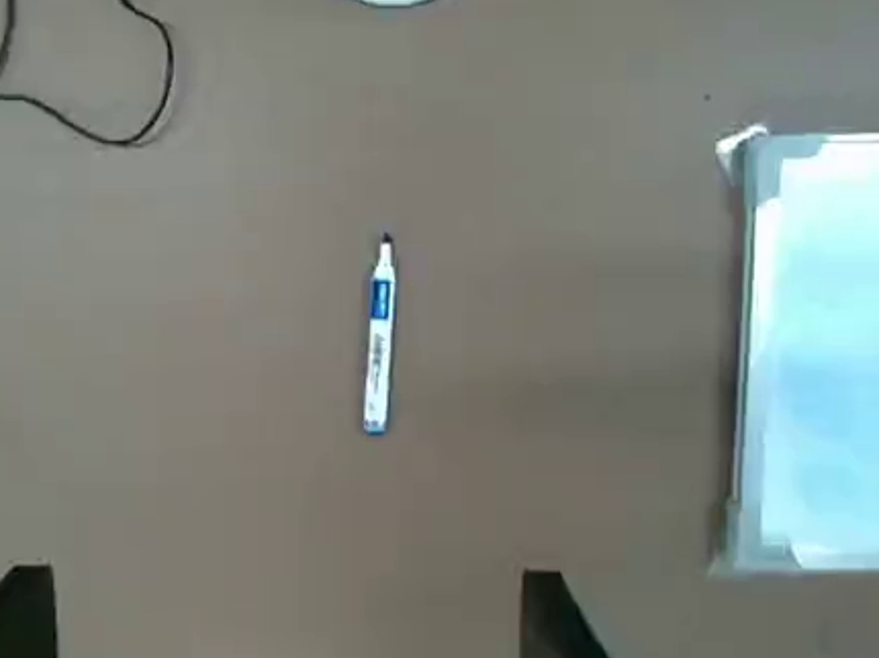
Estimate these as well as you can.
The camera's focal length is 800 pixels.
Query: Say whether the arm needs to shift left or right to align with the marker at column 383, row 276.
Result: right
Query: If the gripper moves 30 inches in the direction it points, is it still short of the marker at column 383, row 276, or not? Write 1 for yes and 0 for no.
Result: 0
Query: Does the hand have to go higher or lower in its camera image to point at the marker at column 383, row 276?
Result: up
